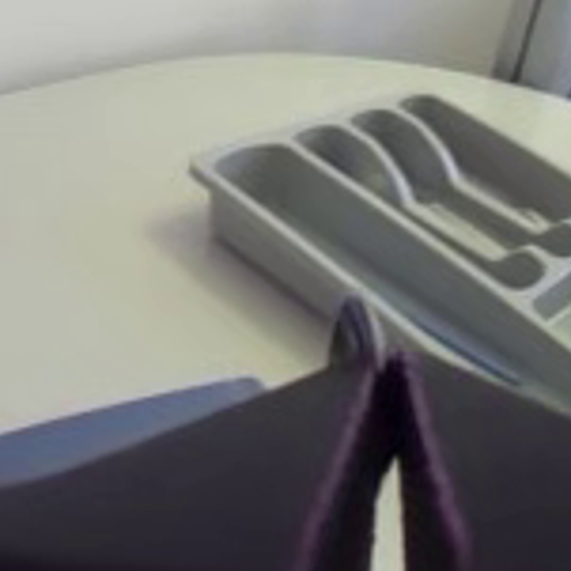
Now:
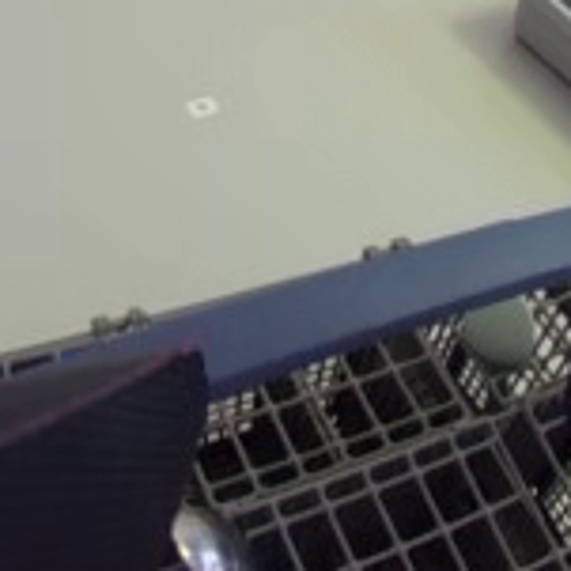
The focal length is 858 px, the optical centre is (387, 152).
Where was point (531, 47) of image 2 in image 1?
[227, 243]
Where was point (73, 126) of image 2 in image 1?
out of view
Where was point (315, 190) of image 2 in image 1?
[2, 412]
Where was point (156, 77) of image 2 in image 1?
out of view
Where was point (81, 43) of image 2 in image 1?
out of view
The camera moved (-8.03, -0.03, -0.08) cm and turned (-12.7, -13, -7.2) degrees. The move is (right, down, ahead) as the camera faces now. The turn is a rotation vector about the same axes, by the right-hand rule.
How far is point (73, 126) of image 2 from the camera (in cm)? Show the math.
In image 1: out of view, so can't triangulate
Estimated depth: about 49.1 cm
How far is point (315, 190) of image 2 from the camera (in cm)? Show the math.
In image 1: (2, 412)
Lens distortion: too large to triangulate
Estimated depth: about 49.1 cm
